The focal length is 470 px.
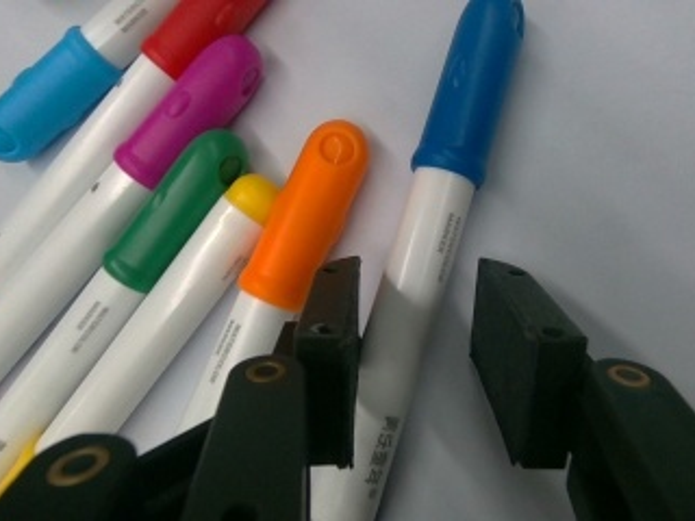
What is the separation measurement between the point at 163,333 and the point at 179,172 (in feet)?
0.136

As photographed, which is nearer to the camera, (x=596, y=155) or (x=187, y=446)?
(x=187, y=446)

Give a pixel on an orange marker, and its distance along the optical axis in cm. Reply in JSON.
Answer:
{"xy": [307, 218], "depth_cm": 11.4}

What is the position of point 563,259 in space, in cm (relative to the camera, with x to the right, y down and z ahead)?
(5.0, 0.0, 10.7)

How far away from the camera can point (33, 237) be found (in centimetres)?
13.9

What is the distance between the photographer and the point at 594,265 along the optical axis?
105mm

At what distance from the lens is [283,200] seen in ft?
0.381

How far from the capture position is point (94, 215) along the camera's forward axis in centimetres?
13.1

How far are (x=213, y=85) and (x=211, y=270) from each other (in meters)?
0.049

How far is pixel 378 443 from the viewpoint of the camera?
10.4 cm

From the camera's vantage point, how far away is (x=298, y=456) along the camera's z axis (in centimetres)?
5.3

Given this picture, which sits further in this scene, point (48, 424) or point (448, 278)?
point (48, 424)

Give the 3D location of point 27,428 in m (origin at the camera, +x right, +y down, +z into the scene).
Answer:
(-0.085, 0.045, 0.130)

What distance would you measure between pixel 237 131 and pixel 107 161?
3.7 centimetres

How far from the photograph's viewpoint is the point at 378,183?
122 millimetres

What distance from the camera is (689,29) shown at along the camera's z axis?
10.5 centimetres

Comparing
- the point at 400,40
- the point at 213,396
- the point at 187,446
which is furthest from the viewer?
the point at 400,40
